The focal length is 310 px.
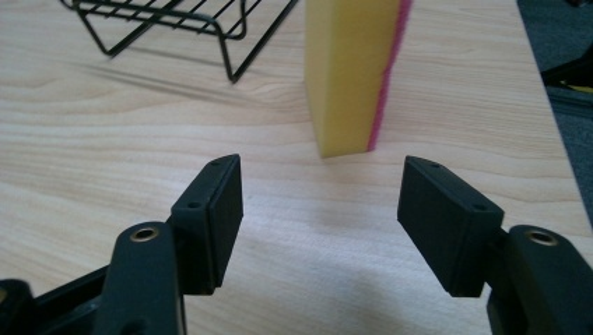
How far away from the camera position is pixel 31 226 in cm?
14.8

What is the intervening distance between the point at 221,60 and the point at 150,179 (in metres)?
0.107

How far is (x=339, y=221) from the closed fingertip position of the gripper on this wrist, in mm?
38

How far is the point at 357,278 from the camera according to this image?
0.127 metres

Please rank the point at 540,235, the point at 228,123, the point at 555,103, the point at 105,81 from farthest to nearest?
the point at 555,103
the point at 105,81
the point at 228,123
the point at 540,235

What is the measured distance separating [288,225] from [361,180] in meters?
0.044

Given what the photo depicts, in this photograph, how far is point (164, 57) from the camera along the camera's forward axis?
22.7cm

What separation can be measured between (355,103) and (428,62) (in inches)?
4.36

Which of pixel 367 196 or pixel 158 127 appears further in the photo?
pixel 158 127

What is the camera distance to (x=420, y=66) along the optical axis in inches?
8.25

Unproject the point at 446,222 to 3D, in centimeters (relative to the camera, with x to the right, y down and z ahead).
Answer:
(3.8, 1.4, 7.6)

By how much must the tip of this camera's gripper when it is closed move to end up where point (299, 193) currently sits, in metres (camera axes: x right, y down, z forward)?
(-0.007, 0.007, 0.040)

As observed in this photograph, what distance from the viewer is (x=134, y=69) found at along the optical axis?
0.221 m

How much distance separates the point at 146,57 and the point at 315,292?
0.684ft

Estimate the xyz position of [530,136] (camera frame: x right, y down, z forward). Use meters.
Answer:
(0.132, -0.018, 0.169)

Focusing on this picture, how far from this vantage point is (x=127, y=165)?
0.549ft

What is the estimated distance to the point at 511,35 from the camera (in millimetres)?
228

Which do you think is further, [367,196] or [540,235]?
[367,196]

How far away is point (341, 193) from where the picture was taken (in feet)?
0.498

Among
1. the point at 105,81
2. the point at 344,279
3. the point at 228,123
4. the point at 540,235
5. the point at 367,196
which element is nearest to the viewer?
the point at 540,235

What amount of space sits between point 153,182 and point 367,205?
111 millimetres

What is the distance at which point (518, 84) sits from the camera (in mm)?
194

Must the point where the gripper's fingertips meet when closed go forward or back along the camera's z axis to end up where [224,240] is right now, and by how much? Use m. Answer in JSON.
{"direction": "back", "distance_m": 0.033}

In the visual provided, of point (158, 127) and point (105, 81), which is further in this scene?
point (105, 81)

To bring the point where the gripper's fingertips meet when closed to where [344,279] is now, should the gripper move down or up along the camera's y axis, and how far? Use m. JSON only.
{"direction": "down", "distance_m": 0.041}

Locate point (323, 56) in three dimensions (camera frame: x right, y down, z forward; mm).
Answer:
(11, -45, 122)

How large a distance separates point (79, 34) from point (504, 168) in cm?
32.7
